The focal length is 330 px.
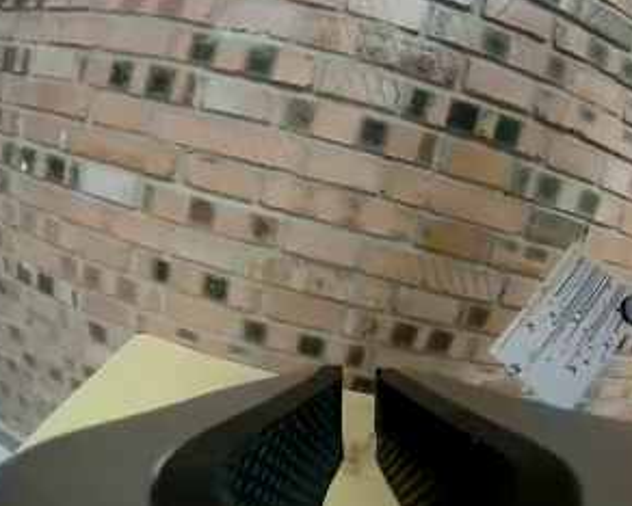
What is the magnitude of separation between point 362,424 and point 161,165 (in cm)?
52.9

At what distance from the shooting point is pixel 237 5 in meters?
0.393

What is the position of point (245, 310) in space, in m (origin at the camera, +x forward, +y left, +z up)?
(0.548, 0.118, -0.097)

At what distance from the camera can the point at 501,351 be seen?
27.2 centimetres

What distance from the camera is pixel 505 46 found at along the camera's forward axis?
37.2cm

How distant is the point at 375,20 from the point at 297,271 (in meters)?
0.393

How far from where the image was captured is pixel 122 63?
0.434m

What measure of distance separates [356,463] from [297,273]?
0.974 ft

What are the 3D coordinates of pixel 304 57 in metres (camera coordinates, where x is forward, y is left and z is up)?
(0.411, 0.021, 0.274)

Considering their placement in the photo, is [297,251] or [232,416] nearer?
[232,416]

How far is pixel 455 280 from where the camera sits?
49.6cm

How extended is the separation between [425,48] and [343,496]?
625 millimetres

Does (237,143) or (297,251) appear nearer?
(237,143)

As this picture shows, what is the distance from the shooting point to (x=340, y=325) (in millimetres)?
540

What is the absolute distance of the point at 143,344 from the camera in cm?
55.8

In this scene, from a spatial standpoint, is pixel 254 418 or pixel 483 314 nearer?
pixel 254 418

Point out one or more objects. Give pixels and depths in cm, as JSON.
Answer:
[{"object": "card", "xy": [568, 318], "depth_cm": 24.8}]

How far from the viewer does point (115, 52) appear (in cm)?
42.9
